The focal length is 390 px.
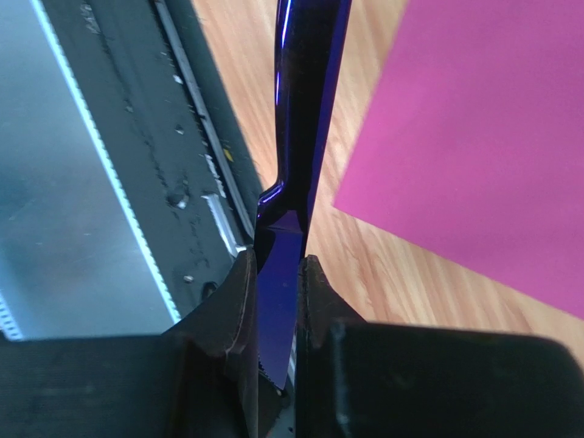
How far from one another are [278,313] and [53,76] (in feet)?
1.243

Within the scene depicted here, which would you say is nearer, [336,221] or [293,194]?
[293,194]

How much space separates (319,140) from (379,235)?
20.6 cm

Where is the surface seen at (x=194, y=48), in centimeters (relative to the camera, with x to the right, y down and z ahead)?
(-8.1, -14.2, 32.3)

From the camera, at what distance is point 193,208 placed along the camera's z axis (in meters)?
0.369

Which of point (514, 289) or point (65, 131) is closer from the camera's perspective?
point (514, 289)

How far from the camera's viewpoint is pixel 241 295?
10.2 centimetres

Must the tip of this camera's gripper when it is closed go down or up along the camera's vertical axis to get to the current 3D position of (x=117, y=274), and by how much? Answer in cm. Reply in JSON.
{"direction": "down", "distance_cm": 4.8}

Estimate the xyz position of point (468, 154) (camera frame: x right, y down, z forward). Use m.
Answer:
(0.117, -0.043, 0.263)

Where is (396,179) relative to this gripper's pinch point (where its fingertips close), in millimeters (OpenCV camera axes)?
(82, -46, 139)

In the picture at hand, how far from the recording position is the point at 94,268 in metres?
0.458

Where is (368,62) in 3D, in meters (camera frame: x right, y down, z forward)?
(0.053, -0.107, 0.270)

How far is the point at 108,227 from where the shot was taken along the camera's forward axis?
423mm

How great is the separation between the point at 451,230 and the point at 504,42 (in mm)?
124

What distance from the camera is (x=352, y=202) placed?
30.8cm

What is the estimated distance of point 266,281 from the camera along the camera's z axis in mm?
145

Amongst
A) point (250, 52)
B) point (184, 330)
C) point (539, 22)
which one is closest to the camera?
point (184, 330)

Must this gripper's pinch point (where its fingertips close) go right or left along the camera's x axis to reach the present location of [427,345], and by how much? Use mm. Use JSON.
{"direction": "right", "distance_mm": 18}

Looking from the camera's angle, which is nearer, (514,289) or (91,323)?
(514,289)

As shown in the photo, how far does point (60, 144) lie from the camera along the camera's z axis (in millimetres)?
412

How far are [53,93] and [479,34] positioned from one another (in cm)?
39.3

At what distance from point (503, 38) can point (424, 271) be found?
0.163 meters

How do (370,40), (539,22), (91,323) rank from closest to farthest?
(539,22) → (370,40) → (91,323)

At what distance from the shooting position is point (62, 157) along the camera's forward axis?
416 millimetres

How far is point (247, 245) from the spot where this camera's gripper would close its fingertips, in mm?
214

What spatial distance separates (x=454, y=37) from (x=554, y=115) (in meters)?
0.076

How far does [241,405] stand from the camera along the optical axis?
3.07 inches
